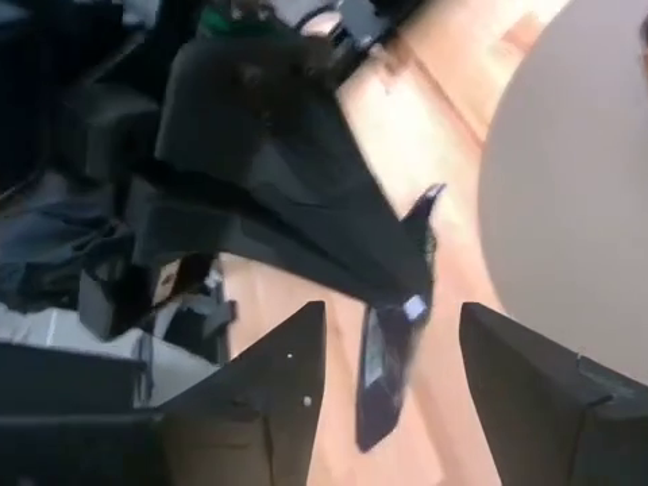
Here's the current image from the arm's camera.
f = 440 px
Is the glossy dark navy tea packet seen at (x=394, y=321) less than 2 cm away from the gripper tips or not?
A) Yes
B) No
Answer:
A
